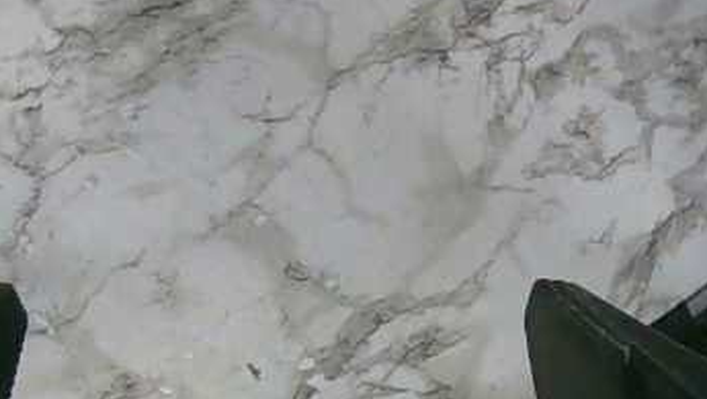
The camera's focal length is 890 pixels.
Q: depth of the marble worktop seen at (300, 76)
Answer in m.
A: 0.406 meters
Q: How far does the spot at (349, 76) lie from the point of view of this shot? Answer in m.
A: 0.421 meters
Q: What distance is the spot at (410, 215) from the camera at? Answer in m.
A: 0.435 meters
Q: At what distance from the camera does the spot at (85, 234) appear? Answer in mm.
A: 347 millimeters
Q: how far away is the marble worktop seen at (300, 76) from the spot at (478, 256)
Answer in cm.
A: 13.2 centimeters
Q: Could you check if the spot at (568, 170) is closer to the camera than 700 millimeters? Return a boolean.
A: true
